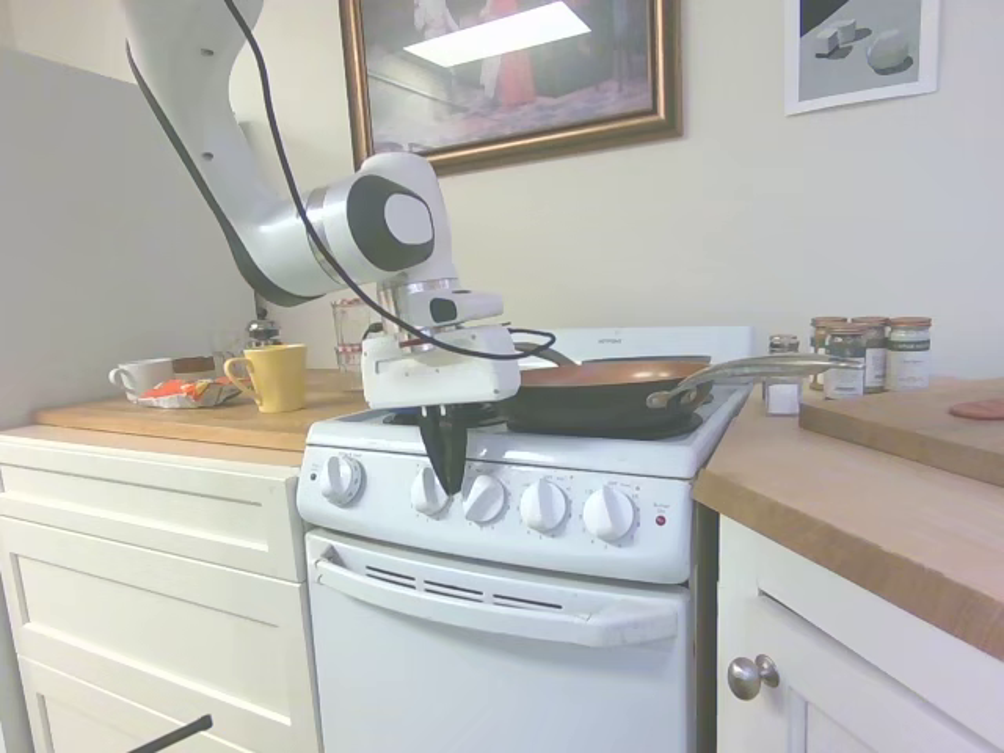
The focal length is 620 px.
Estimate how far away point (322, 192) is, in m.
0.54
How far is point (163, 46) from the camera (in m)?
0.44
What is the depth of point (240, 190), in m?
0.55
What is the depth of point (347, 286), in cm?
56.9
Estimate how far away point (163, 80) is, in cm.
46.7
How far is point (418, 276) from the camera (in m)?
0.61
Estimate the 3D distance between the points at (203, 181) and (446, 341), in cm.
25.3
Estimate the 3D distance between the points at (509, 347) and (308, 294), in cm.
19.6
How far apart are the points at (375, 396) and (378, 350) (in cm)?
5.3
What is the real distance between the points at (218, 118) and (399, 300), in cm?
21.6
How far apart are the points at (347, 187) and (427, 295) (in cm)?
12.9
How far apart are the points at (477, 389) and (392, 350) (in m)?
0.12
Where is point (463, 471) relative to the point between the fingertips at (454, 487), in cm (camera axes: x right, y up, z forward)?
1.0, 1.7, -0.2
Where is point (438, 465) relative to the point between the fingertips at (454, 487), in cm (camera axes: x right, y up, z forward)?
-1.6, 2.5, -0.7
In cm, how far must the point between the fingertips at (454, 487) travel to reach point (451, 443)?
5.5
